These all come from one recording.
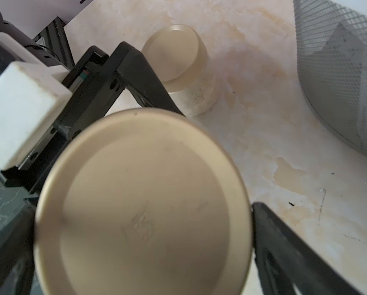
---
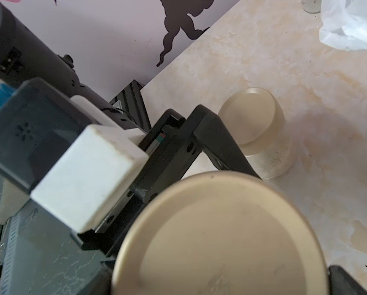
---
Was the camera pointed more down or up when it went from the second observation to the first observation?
down

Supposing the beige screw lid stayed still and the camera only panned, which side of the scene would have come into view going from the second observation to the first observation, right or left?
right

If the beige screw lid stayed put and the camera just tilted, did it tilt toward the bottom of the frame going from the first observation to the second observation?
no

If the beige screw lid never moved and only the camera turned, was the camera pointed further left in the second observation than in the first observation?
yes

